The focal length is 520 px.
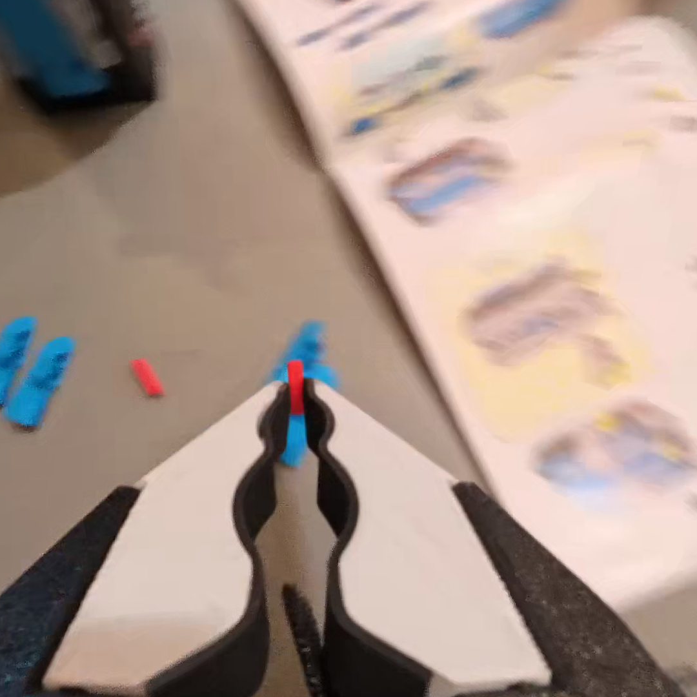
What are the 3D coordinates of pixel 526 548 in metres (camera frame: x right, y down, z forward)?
(0.028, 0.033, 0.080)

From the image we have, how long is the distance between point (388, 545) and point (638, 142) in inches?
7.23

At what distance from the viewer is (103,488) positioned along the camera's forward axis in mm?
184

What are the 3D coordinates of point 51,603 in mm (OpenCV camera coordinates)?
(-42, 36, 64)

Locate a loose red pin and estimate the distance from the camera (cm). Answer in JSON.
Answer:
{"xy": [147, 377], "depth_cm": 19.3}

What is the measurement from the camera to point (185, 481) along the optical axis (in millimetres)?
91

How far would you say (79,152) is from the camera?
22.9 centimetres

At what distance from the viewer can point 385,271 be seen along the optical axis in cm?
20.8

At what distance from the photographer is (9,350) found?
0.195 meters

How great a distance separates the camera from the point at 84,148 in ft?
0.754

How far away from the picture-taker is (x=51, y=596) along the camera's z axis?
65 mm

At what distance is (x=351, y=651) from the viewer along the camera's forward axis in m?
0.064

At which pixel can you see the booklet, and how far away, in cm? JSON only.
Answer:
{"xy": [556, 221], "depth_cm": 19.8}

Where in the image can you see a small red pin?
(294, 379)

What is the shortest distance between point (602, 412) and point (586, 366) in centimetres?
1.6
